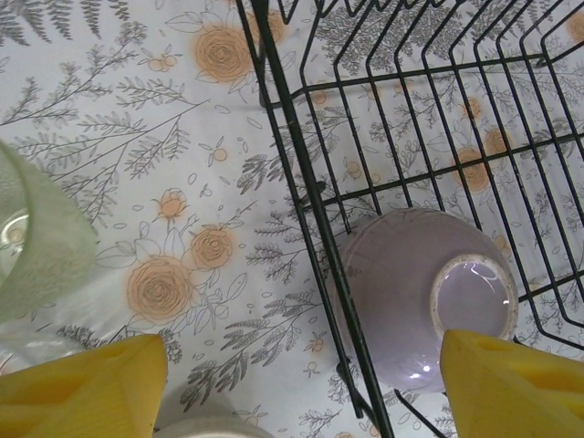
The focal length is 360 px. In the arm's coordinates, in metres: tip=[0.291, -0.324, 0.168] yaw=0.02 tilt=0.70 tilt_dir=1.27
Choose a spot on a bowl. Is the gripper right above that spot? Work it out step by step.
Bowl: at (426, 276)
Where the gripper would land: (242, 316)
Gap right in the picture ≈ 0.080 m
Gap up in the picture ≈ 0.022 m
Picture right, in the arm's axes = (cos(yaw), sin(yaw)) = (cos(0.02), sin(0.02)) = (1.000, 0.020)
Picture up, in the arm's axes = (-sin(yaw), cos(yaw)) = (-0.020, 1.000)
Move = gap right * picture right + gap up * picture up = 0.080 * (1.000, 0.020) + 0.022 * (-0.020, 1.000) = (0.080, 0.024) m
Target = tip + move = (0.291, -0.324) + (0.080, 0.024) = (0.371, -0.300) m
Distance to move = sqrt(0.080^2 + 0.024^2) = 0.084 m
Lined up (within 0.02 m)? 0.084 >= 0.02, so no
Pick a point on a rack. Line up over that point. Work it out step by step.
Rack: at (509, 27)
Where the gripper would land: (242, 316)
Gap right in the picture ≈ 0.232 m
Gap up in the picture ≈ 0.246 m
Picture right, in the arm's axes = (cos(yaw), sin(yaw)) = (cos(0.02), sin(0.02)) = (1.000, 0.020)
Picture up, in the arm's axes = (-sin(yaw), cos(yaw)) = (-0.020, 1.000)
Move = gap right * picture right + gap up * picture up = 0.232 * (1.000, 0.020) + 0.246 * (-0.020, 1.000) = (0.227, 0.251) m
Target = tip + move = (0.291, -0.324) + (0.227, 0.251) = (0.518, -0.073) m
Distance to move = sqrt(0.227^2 + 0.251^2) = 0.338 m
Lined up before the move (within 0.02 m)? 0.338 >= 0.02, so no
